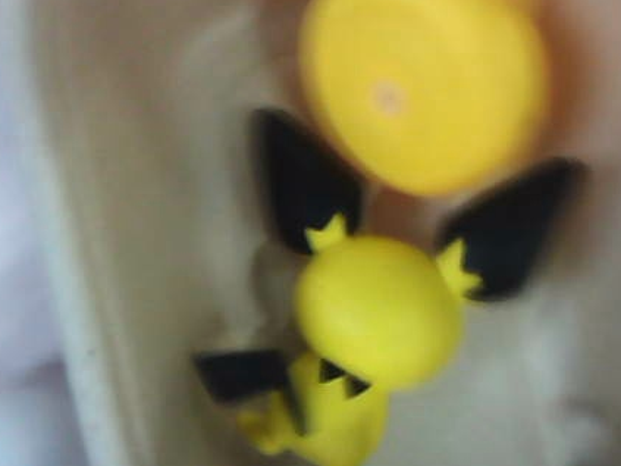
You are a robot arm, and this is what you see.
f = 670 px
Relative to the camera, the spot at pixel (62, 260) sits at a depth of 107 millimeters.
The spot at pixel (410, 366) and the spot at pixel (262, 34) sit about 81 millimeters from each other.
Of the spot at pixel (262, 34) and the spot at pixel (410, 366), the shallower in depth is the spot at pixel (410, 366).
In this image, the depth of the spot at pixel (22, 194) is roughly 154 millimeters.
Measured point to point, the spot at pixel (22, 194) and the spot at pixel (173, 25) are 51 millimeters apart.
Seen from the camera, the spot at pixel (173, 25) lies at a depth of 140 millimeters.
